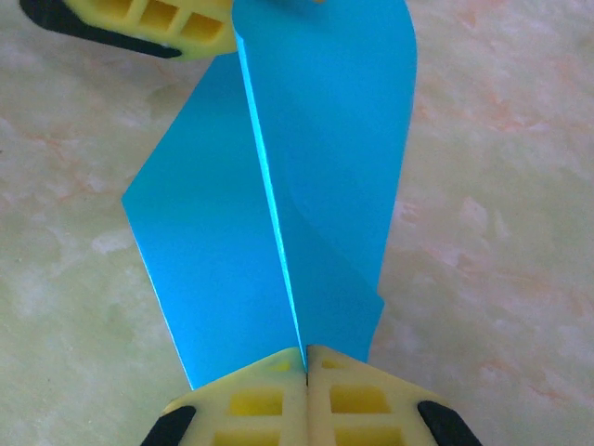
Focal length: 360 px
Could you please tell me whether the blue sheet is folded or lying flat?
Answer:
The blue sheet is folded.
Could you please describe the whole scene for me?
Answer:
A sheet of bright blue, paper-like material is folded over itself above a pale, marbled surface with greenish and pinkish tones. Two pale yellow gripper fingers with black parts meet at its lower end, and another yellow and black piece with similar openings is visible at the upper left.
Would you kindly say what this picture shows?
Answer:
It shows a folded blue sheet between yellow gripper fingers over a marbled surface.
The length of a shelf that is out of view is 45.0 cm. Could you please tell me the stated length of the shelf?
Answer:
45.0 cm
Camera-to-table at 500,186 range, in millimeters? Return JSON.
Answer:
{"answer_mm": 170}
